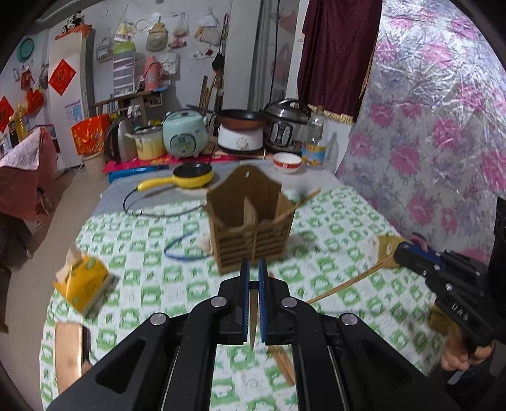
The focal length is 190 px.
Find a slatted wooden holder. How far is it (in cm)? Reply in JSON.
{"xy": [248, 210], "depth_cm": 33.9}
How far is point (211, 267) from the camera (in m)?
0.38
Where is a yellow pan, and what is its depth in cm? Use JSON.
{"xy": [190, 174], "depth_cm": 65.0}
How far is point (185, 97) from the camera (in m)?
1.90
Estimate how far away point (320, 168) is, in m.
0.86
